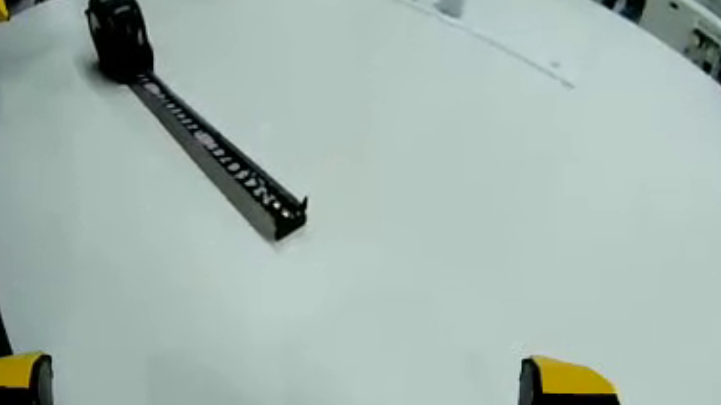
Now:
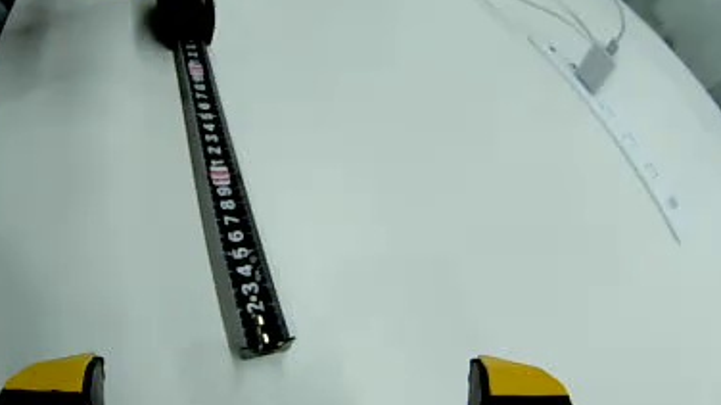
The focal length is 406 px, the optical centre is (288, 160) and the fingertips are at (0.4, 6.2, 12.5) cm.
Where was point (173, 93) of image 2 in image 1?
[141, 109]
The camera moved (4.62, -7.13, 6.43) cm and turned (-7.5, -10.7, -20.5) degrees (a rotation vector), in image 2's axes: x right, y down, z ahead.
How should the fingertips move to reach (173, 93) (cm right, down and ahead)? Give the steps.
Match in image 1: (141, 109)
Lens distortion: small
Without the rotation = (141, 109) rotated by (7.5, 10.7, 20.5) degrees = (253, 23)
Parallax in x = 253 - 173 = 80 px
Pixels from centre = 253 - 288 = -35 px
Depth = (focal length * move right - pixels from centre * move ahead) / parallax = (406 * 4.62 - (-35) * 6.43) / 80 = (1875.72 - (-225.05)) / 80 = 2100.77 / 80 = 26.3 cm
Right of the camera ~ -7.7 cm
Down from the camera ~ -4.5 cm
From the fingertips = (right, down, depth) - fingertips = (-7.7, -4.5, 26.3) - (0.4, 6.2, 12.5) = (-8.1, -10.7, 13.8) cm
Would the fingertips close on that exact spot? no
